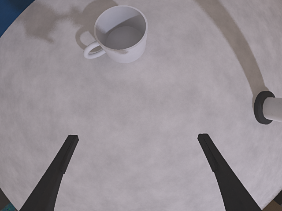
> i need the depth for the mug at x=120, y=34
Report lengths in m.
0.278
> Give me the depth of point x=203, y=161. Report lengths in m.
0.301
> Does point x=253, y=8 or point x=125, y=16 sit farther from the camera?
point x=253, y=8
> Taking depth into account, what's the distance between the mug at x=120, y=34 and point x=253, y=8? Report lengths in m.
0.414
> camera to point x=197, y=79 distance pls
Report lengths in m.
0.289
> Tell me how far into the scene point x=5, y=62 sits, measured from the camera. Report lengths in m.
0.280
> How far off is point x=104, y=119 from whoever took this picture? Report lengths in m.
0.292
